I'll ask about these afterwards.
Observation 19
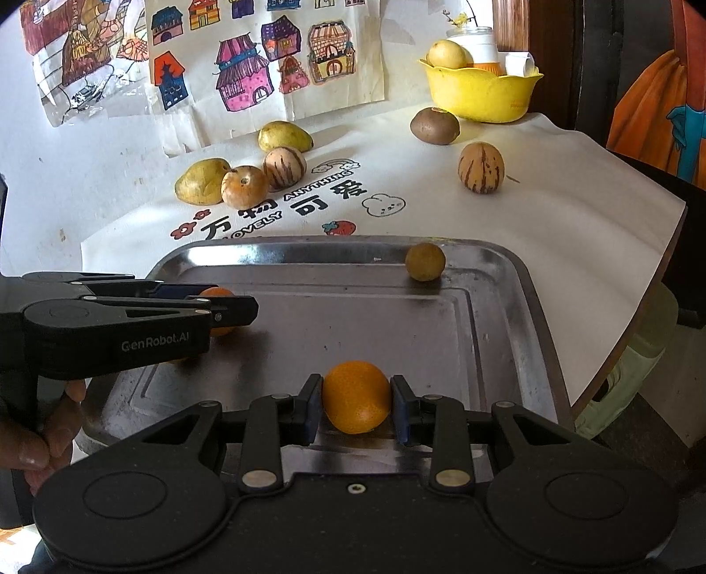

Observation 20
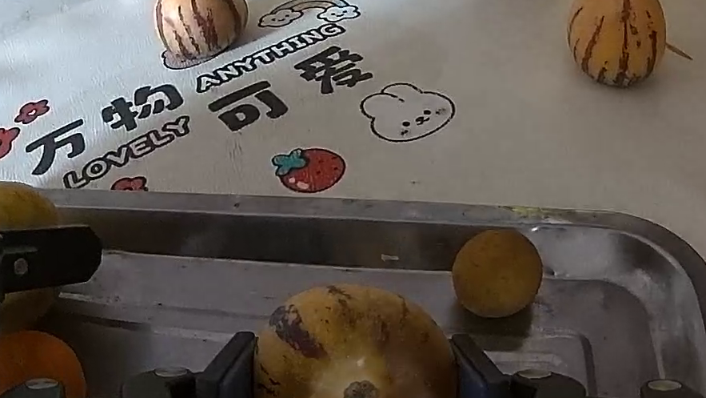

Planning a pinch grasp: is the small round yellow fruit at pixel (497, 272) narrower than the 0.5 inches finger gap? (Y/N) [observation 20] N.
